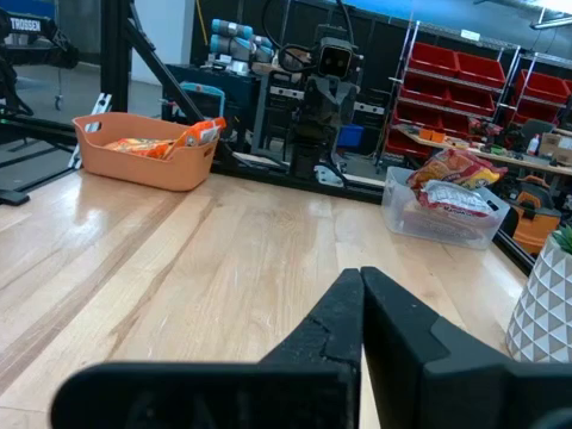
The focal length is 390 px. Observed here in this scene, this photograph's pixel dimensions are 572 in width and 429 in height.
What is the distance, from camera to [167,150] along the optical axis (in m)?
0.624

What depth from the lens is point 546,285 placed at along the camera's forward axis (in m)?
0.330

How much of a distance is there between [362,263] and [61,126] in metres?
0.639

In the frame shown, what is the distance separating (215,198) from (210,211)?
53mm

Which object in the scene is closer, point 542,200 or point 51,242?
point 51,242

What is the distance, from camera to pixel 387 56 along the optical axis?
365.8 centimetres

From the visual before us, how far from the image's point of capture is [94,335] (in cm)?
31.7

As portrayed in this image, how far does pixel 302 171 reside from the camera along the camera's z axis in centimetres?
74.7

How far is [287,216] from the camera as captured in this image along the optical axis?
61.2 centimetres

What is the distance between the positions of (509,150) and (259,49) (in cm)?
223.0

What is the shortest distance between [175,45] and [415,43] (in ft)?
7.597

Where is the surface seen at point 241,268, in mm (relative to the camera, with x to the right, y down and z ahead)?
(-50, 62, 445)

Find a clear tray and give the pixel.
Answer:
(399, 204)

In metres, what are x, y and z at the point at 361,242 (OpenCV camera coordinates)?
(0.113, 0.042, 0.568)

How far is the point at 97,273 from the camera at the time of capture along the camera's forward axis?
0.392 meters

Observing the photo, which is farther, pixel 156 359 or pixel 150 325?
pixel 150 325

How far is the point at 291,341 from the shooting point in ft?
0.212

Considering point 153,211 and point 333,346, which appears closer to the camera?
point 333,346
